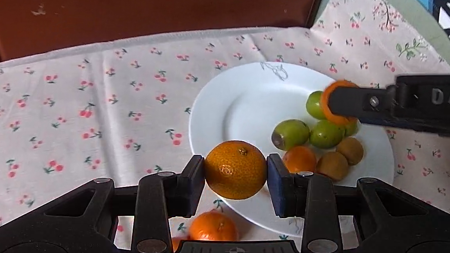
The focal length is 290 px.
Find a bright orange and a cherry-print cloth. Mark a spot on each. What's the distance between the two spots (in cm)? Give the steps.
Bright orange: at (235, 161), depth ≈ 13.8 cm
Cherry-print cloth: at (41, 117), depth ≈ 23.2 cm
Gap in the image plane ≈ 18.5 cm
Depth gap = 23.2 − 13.8 = 9.4 cm
Total distance = √(gap in the image plane² + depth gap²) = √(18.5² + 9.4²) = 20.8 cm
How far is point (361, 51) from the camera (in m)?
0.377
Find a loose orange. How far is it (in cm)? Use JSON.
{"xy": [213, 225], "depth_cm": 17.6}
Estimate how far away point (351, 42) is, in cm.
38.9
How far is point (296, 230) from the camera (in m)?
0.193
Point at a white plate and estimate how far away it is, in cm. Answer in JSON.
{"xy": [221, 103], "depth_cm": 28.1}
